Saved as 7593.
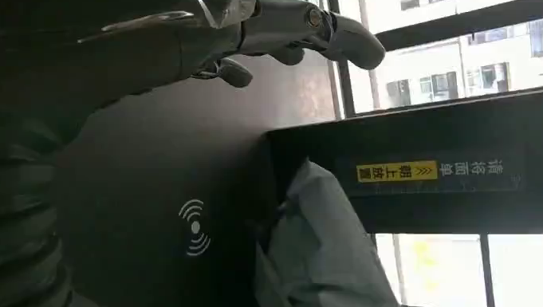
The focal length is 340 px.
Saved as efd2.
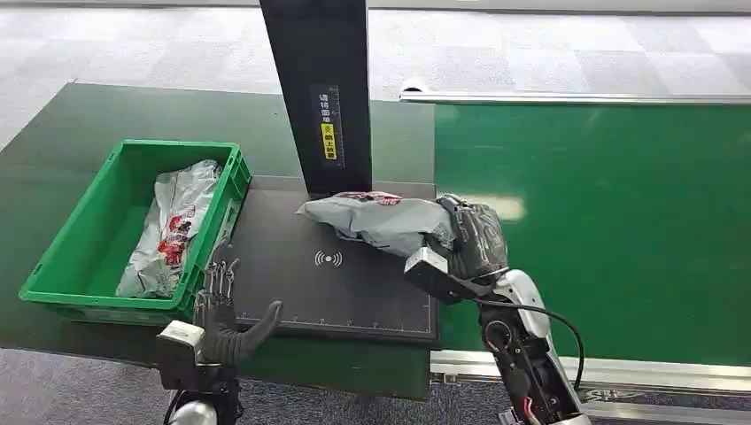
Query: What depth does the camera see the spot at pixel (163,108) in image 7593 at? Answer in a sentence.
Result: The depth is 34.9 cm.
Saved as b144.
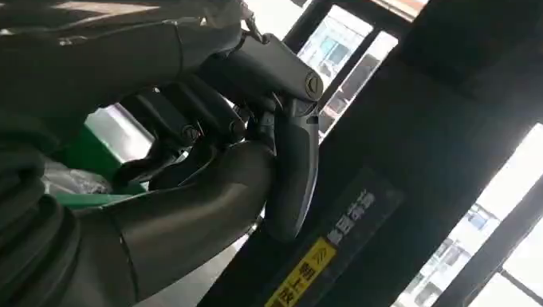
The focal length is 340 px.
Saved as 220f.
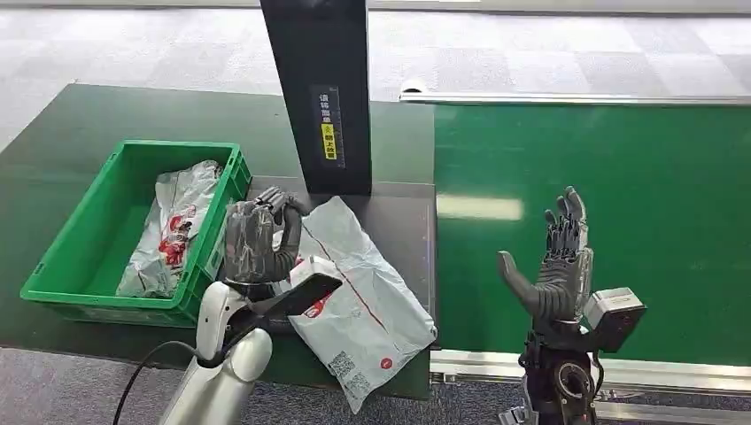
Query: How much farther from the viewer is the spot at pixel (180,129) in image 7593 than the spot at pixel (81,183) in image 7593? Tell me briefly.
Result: Roughly 10.6 cm farther from the camera.
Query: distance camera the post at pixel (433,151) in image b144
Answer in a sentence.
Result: The depth is 36.6 cm.
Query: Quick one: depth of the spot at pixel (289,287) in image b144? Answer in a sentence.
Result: The camera is 39.7 cm from the spot at pixel (289,287) in image b144.
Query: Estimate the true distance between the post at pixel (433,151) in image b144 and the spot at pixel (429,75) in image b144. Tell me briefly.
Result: 8.9 cm or so.
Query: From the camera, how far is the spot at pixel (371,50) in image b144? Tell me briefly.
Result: Approximately 158.1 cm.
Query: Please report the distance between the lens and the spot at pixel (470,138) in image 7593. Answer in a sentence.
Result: I'd say 40.4 cm.
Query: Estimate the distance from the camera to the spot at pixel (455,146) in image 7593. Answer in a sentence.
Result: It's roughly 41.3 cm from the lens.
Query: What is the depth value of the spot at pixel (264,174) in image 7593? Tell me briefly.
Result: Roughly 54.6 cm.
